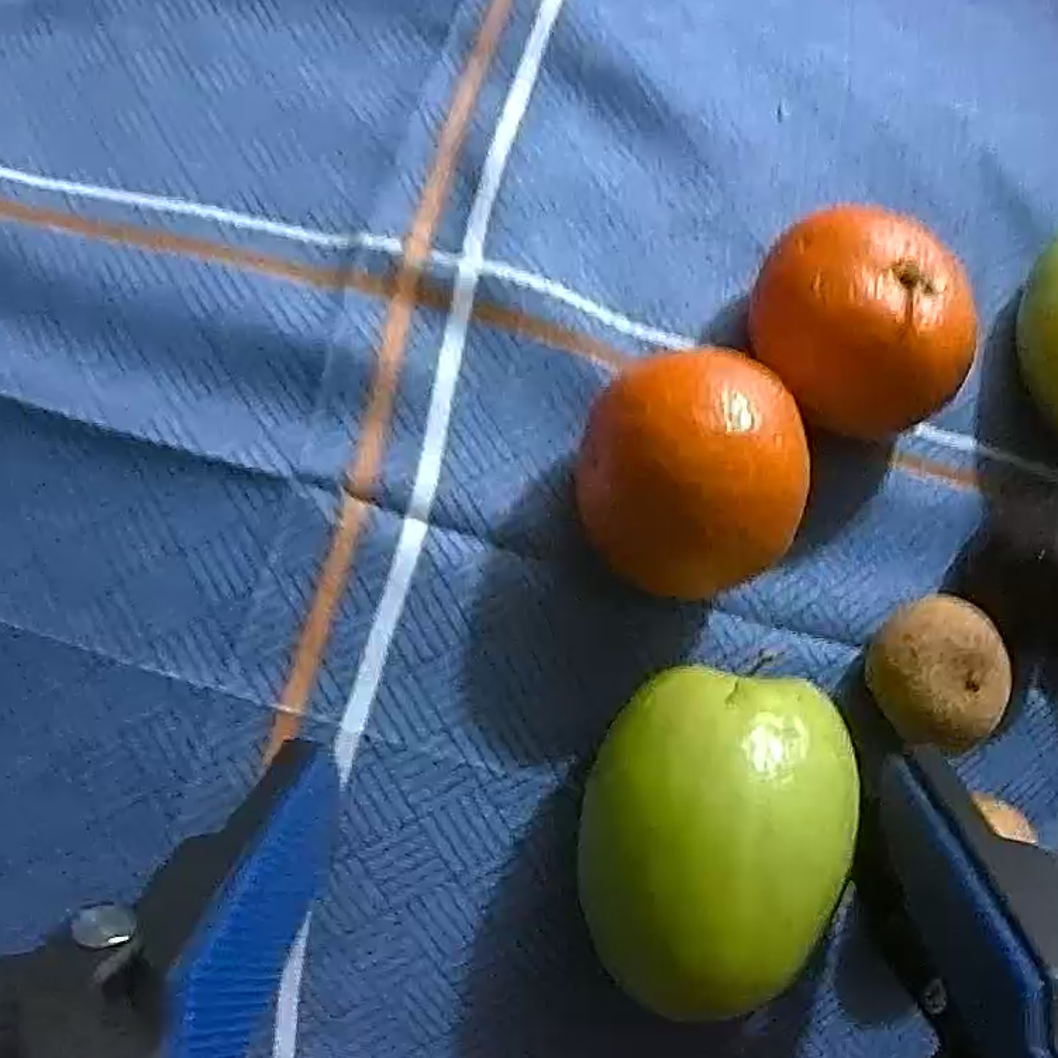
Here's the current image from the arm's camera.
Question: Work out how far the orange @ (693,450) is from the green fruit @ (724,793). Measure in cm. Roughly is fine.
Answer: It's about 4 cm.

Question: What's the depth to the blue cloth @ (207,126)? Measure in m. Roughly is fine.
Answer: I'd estimate 0.13 m.

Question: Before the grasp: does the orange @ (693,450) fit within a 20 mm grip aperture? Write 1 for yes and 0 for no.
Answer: 0

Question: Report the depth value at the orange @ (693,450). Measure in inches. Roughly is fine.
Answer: Looks like 4 in.

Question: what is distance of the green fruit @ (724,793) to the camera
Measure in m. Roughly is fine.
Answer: About 0.10 m from the camera.

